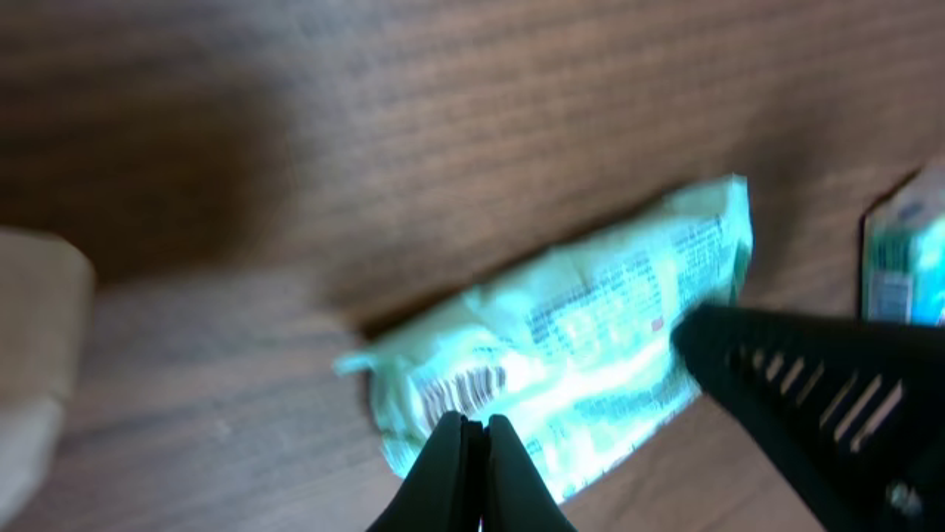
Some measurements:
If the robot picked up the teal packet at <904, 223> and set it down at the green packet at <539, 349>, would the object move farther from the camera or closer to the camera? closer
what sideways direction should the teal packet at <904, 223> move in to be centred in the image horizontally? left
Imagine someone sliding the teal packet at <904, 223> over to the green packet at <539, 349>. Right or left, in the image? left
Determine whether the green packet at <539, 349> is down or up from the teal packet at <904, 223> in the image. down
